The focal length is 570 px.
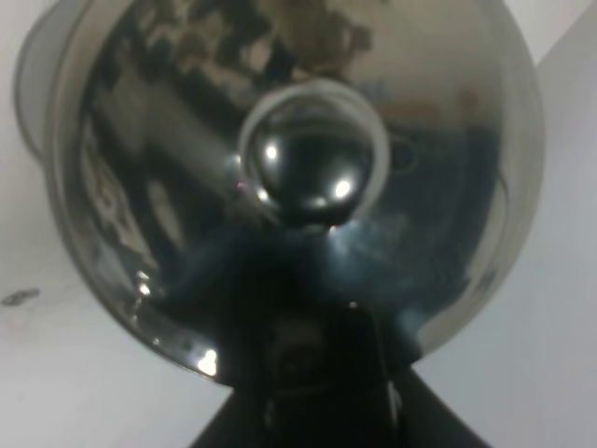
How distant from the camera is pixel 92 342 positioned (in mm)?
303

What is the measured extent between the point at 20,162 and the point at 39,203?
22 millimetres

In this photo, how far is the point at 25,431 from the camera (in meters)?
0.333

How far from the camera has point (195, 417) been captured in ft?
1.438

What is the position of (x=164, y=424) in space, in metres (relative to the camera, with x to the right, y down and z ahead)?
(-0.099, 0.145, 0.420)

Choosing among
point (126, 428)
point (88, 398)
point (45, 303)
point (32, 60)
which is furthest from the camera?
point (126, 428)

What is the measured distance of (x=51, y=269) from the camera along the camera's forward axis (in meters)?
0.250

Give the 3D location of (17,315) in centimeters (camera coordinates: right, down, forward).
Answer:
(-12.8, 4.0, 25.9)

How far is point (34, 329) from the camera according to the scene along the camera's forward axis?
0.272 m

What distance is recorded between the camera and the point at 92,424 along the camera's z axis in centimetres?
36.7

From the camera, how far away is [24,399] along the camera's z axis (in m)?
0.309

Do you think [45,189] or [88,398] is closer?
[45,189]

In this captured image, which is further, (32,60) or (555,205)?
(555,205)

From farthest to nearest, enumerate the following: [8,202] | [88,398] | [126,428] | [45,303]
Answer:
[126,428] → [88,398] → [45,303] → [8,202]

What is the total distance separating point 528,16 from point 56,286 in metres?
0.265

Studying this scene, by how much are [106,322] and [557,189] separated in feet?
0.888

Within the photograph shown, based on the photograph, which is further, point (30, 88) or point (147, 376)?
point (147, 376)

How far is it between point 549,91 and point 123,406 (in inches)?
12.96

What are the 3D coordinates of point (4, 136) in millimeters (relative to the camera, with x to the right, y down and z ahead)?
(-100, -30, 194)

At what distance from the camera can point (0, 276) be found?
0.238 metres

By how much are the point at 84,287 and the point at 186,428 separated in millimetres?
219

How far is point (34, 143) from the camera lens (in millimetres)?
201

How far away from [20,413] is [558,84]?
14.17 inches
